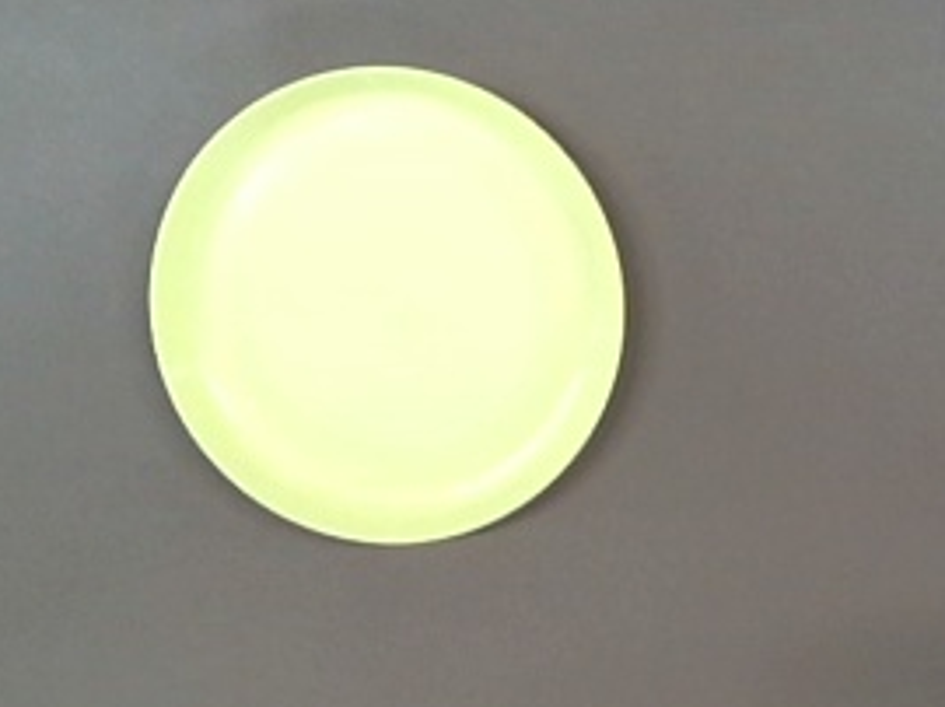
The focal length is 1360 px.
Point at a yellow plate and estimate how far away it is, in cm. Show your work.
Pixel: (386, 278)
Edges: (386, 68), (386, 540)
Span in the image = 540 - 68 = 472 px
True span ≈ 18.3 cm
Depth = focal length * true span / span in the image = 1360 * 18.3 / 472 = 52.7 cm
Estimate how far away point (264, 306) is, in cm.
53.5
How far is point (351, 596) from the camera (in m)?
0.563
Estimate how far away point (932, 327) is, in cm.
53.4
